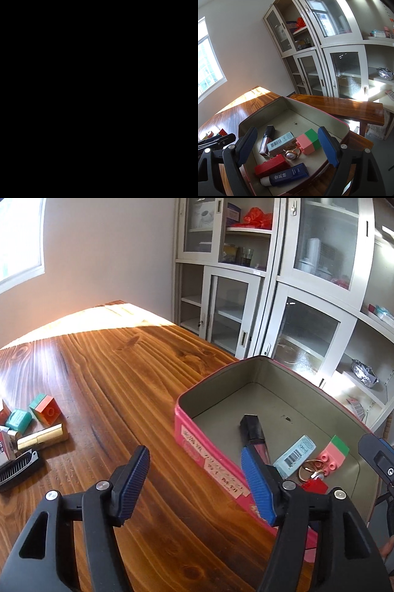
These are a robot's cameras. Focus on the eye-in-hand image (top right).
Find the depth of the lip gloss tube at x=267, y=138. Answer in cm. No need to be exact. Somewhere near 21 cm.
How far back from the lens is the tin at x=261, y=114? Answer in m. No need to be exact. Roughly 0.28 m from the viewpoint.
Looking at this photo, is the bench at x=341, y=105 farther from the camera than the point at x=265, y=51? no
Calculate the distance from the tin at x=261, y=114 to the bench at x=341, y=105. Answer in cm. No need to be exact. About 66 cm, straight-line.
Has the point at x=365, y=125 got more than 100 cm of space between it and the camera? no
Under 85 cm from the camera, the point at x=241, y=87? no
